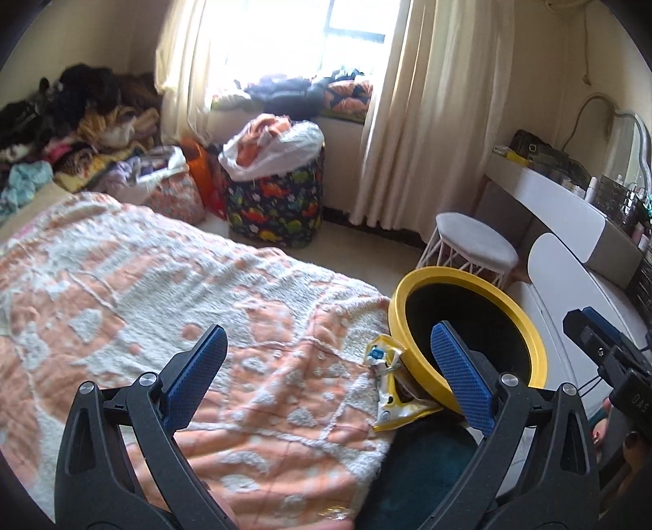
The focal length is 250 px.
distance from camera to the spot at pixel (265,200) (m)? 1.078m
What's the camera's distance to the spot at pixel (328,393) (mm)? 218mm
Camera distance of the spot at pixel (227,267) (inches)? 12.6in
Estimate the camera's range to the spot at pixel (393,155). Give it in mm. 1113mm
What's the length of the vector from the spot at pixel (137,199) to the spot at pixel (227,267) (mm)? 1002mm
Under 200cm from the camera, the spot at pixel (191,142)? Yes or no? yes
